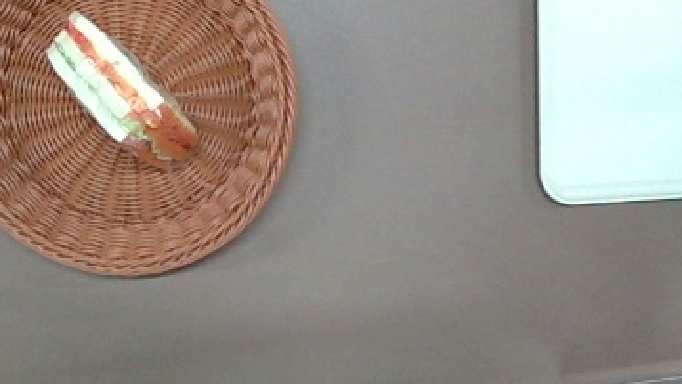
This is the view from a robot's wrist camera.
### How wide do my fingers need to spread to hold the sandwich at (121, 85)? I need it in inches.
About 2.1 in

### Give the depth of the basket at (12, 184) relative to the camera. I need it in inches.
About 25.4 in

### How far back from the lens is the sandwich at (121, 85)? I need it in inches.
About 22.4 in

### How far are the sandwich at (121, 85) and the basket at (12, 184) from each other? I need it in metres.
About 0.157 m

